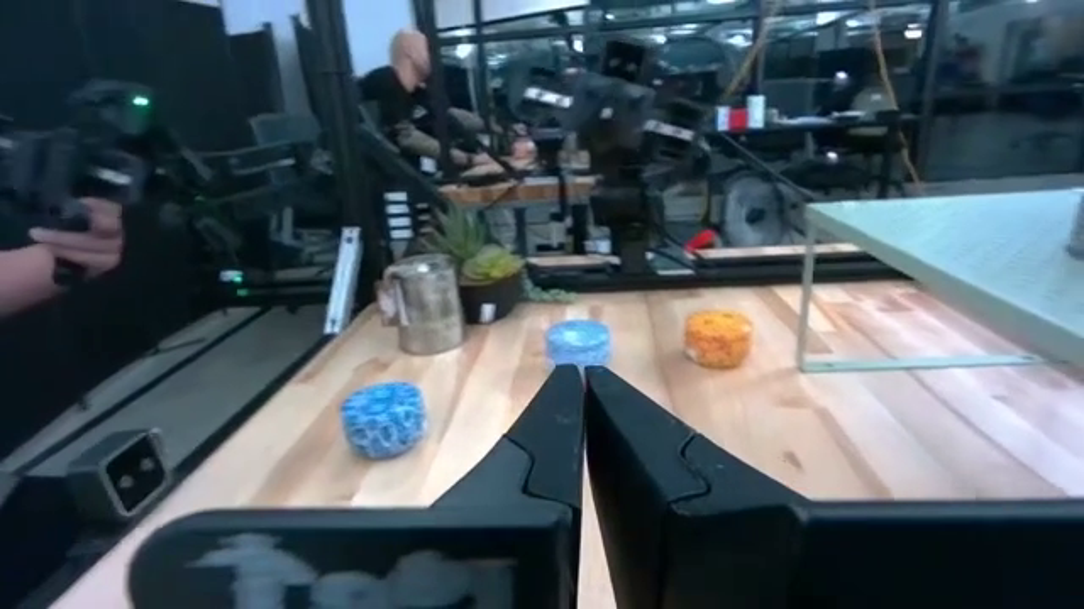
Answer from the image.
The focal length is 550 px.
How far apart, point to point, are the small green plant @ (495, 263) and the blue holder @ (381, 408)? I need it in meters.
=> 0.287 meters
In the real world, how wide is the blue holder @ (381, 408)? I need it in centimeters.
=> 5.8 centimeters
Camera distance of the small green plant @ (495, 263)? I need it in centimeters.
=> 66.2 centimeters
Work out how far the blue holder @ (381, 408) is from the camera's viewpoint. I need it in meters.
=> 0.413 meters
